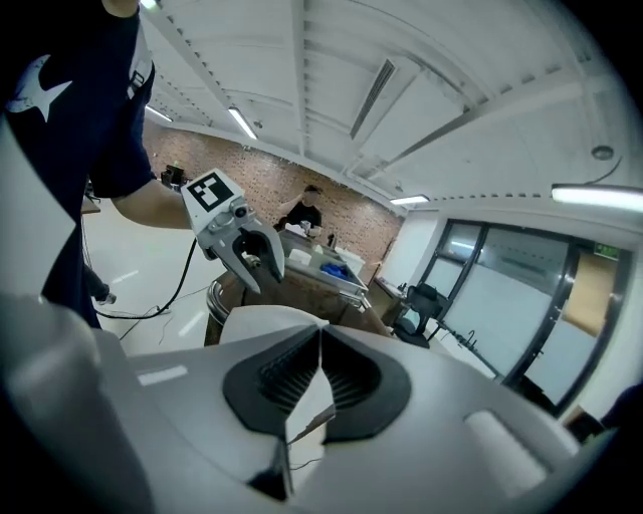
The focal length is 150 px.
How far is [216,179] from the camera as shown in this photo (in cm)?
18.9

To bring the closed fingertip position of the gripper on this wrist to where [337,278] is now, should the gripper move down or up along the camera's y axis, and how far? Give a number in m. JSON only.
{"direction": "down", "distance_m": 0.048}

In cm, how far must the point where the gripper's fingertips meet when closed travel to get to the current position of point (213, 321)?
24.9

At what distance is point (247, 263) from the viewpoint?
21.4 centimetres

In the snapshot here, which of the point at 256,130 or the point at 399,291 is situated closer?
the point at 399,291

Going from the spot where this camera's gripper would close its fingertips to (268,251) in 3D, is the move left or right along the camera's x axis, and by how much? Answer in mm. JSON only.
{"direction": "left", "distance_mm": 81}

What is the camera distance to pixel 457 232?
104.86 inches

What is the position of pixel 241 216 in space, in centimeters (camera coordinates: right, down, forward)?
(-12.7, -5.5, 21.8)

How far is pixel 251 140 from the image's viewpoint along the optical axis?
3.35 metres

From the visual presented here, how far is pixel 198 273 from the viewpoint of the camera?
1.71m

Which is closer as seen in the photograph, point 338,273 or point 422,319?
point 338,273

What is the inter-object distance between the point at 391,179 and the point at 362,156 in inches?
48.55

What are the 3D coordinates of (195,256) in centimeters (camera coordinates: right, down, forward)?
(-205.5, 8.2, 202.6)

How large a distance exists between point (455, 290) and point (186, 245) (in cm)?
489.2

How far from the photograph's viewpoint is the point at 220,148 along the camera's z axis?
3315mm

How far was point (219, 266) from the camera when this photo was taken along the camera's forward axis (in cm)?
212.9

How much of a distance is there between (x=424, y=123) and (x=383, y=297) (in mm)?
2380

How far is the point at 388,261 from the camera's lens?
4.22 m

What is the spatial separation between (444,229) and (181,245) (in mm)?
5360

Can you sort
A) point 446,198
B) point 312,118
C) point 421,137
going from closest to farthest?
point 421,137, point 312,118, point 446,198

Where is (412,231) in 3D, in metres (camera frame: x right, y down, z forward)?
(2.378, -0.534, 3.692)

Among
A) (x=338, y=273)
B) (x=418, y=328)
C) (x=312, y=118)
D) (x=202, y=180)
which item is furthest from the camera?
(x=312, y=118)

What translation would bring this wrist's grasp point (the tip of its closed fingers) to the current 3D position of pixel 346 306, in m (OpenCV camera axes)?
(0.091, 0.148, 0.423)

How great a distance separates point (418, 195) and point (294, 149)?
10.136 feet

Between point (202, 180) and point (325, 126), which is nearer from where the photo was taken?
point (202, 180)

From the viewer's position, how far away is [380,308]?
2.29m

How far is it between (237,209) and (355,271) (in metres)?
3.93
